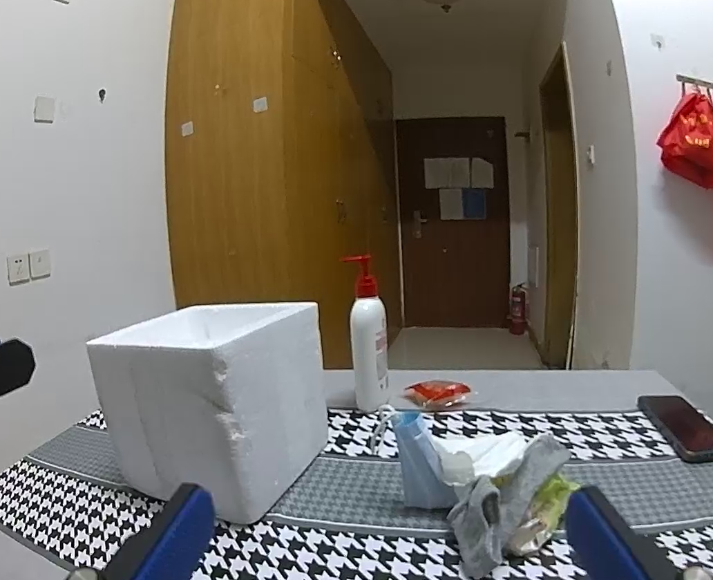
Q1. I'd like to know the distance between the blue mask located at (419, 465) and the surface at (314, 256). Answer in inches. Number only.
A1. 64.6

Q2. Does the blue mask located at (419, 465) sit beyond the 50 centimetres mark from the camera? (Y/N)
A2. N

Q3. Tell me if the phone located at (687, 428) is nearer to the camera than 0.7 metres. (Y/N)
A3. Y

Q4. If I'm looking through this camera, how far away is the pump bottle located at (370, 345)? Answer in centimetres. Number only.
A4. 51.9

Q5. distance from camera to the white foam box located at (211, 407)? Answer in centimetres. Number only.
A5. 29.4

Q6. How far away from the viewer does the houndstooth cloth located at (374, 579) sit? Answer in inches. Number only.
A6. 9.6

